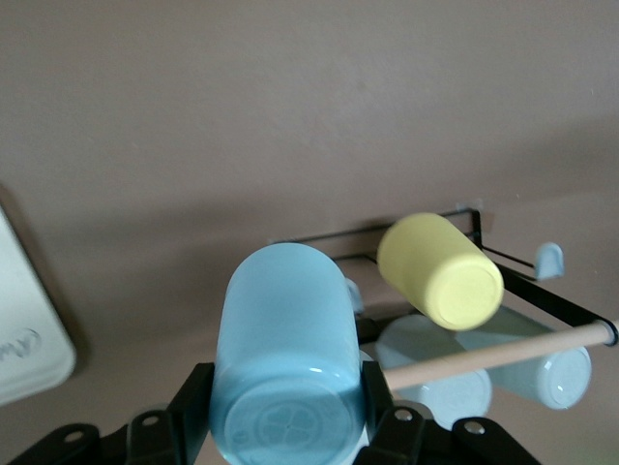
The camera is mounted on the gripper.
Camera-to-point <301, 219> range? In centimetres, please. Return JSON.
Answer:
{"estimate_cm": 39.1}
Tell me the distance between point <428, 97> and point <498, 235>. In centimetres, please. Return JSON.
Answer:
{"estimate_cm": 17.7}
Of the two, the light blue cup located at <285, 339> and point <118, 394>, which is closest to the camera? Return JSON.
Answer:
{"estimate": "light blue cup located at <285, 339>"}
